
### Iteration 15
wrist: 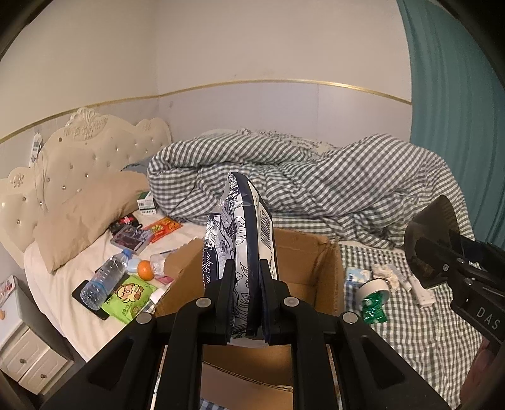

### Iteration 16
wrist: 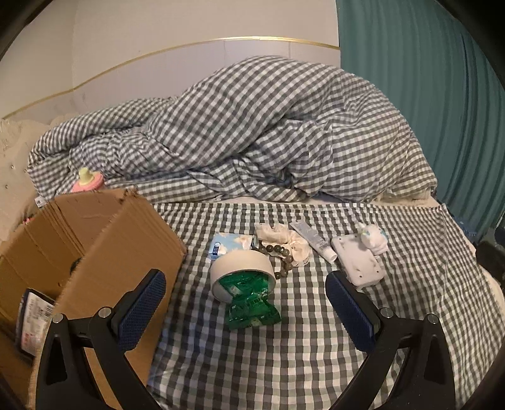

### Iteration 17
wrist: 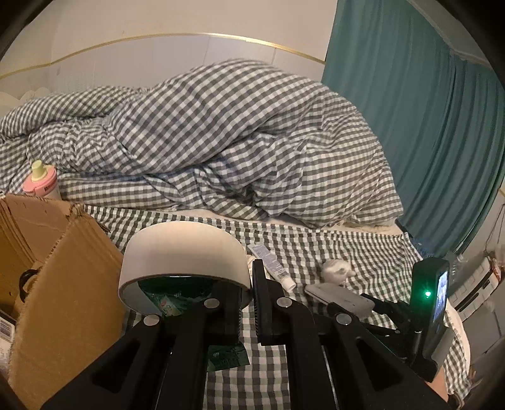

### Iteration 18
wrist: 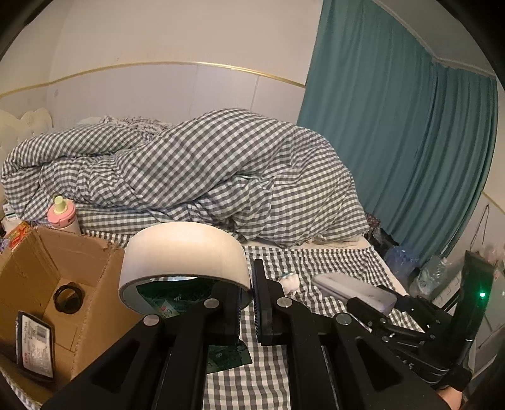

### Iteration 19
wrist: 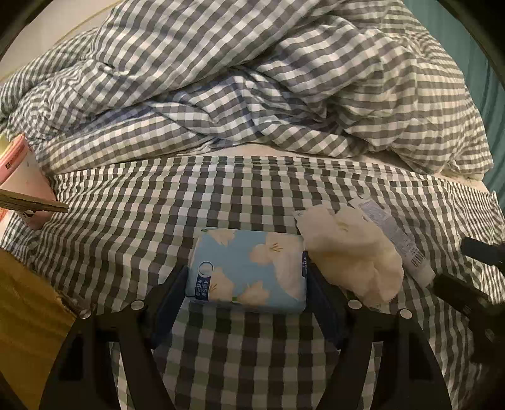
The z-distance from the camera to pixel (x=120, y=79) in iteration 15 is 38.8 inches.
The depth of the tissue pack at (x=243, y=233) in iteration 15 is 4.4 inches.
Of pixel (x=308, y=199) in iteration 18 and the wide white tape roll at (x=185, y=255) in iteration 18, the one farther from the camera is pixel (x=308, y=199) in iteration 18.
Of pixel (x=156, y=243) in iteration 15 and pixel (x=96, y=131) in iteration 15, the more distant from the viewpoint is pixel (x=96, y=131) in iteration 15.
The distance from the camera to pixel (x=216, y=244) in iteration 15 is 5.1 inches.
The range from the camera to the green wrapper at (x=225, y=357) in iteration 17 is 4.3 inches.
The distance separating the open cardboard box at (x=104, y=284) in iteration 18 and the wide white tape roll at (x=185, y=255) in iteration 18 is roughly 7.9 inches.
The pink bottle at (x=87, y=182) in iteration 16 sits 12.3 inches from the camera.
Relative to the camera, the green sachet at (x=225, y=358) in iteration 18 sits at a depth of 4.2 inches.
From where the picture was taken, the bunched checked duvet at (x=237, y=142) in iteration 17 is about 14.0 inches away.
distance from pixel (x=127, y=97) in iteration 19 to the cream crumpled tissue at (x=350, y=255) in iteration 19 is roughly 10.5 inches
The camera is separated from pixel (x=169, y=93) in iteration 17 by 10.9 inches.
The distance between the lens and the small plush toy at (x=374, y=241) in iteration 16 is 10.3 inches.
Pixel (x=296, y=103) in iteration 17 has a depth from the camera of 12.9 inches.
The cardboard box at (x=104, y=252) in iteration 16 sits 5.5 inches from the camera.
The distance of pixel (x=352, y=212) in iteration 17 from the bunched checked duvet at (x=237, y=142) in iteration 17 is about 12.5 inches.
